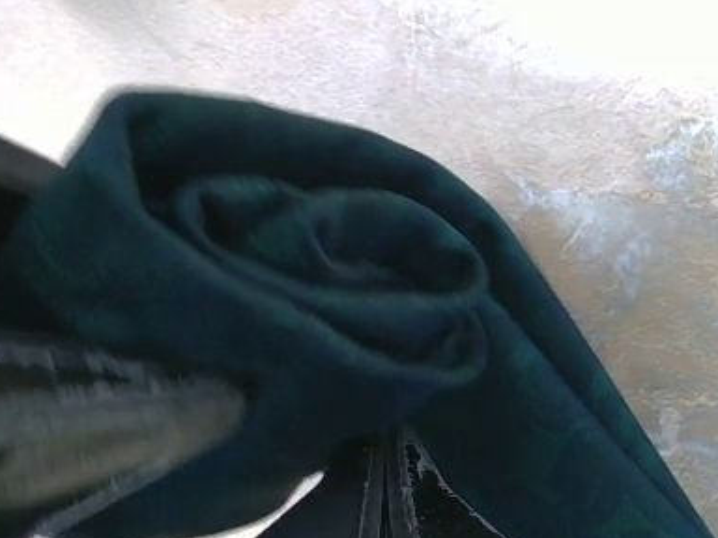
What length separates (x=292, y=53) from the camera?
0.171 metres

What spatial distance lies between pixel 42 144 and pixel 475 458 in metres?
0.149

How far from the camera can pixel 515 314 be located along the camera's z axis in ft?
0.466

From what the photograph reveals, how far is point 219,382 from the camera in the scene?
3.59 inches

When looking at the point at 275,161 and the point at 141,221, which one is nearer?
the point at 141,221

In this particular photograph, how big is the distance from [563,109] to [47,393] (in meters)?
0.110

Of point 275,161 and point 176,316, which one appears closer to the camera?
point 176,316

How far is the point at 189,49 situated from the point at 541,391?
116 mm

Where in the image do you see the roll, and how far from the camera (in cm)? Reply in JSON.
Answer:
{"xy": [324, 286], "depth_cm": 9.8}

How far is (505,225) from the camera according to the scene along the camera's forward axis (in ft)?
0.458

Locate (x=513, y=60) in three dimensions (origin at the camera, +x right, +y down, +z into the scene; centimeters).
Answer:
(3.0, -4.0, 14.7)

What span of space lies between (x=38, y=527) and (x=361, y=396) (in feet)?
0.145

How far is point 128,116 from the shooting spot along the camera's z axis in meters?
0.082

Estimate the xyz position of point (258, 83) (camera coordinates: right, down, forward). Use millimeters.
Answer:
(-23, -42, 176)

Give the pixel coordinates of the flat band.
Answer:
(584, 436)

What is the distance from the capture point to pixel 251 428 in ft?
0.333

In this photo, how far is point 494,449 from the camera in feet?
0.459

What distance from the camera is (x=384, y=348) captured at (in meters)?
0.103

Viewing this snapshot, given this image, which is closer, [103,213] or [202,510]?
[103,213]
